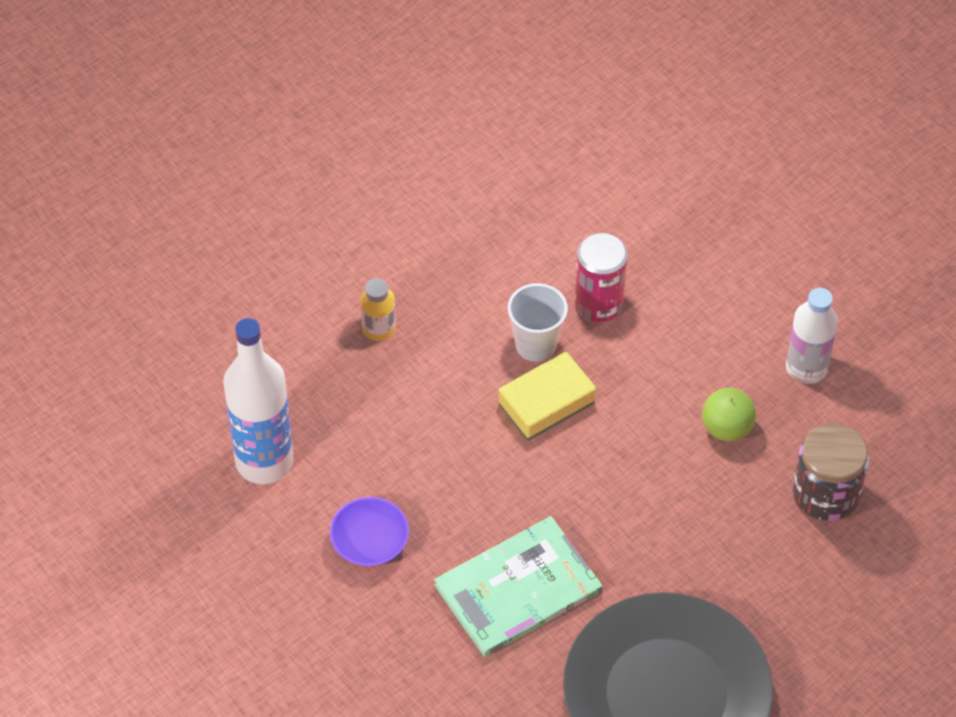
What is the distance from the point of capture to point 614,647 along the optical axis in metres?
3.167

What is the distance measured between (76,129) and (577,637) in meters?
1.077

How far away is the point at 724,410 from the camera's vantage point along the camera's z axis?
3297 millimetres

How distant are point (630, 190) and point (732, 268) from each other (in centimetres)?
19.0

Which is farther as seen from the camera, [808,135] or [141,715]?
[808,135]

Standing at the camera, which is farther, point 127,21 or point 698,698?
point 127,21

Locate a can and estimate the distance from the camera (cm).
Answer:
[600,277], 335.7 cm

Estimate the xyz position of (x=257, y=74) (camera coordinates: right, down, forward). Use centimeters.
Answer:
(-31.9, -41.1, 369.0)

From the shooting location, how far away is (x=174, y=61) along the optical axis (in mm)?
3704

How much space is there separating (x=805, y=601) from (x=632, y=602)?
0.724ft

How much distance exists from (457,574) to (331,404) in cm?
31.3

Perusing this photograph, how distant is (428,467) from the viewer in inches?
130.75

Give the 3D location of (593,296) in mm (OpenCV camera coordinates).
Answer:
(153, -83, 3395)

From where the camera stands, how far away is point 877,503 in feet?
10.801

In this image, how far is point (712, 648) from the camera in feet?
10.392

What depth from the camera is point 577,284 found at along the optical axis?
3.408 m

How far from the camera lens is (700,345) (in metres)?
3.428

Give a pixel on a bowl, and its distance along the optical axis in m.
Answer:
(369, 531), 3.262 m

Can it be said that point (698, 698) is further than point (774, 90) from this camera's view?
No
